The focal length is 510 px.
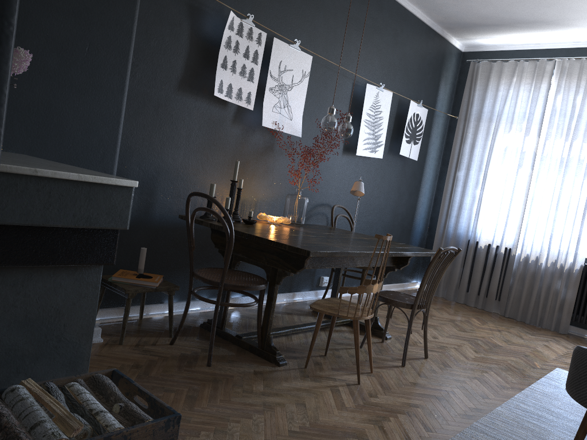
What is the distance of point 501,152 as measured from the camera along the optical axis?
18.4 feet

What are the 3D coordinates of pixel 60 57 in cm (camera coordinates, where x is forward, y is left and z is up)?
(242, 111, 81)

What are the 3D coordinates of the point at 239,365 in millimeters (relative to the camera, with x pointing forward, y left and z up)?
(2840, 303, -767)

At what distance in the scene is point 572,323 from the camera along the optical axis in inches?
207

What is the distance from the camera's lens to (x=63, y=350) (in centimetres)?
171

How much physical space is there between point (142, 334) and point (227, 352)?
53cm

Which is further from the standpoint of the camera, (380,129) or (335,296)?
(380,129)

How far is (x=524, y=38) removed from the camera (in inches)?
216

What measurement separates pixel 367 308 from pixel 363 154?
2.12m

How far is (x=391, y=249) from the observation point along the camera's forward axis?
11.1 ft

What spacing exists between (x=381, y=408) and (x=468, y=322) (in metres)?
2.67

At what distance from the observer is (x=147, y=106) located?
315 cm

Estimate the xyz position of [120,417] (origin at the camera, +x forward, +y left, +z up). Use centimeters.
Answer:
(148, 50, -55)

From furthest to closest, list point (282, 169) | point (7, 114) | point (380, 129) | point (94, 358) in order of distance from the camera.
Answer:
point (380, 129) → point (282, 169) → point (94, 358) → point (7, 114)

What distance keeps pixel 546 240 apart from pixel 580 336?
1029 mm

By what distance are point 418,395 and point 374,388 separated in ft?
0.83

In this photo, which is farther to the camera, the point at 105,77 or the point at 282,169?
the point at 282,169

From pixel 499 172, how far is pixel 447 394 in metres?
3.42

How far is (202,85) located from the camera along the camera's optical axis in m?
3.42

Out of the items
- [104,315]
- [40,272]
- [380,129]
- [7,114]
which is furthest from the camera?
[380,129]

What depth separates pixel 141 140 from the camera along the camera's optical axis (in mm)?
3163

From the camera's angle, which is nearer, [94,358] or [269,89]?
[94,358]

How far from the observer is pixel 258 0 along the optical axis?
3.65 metres
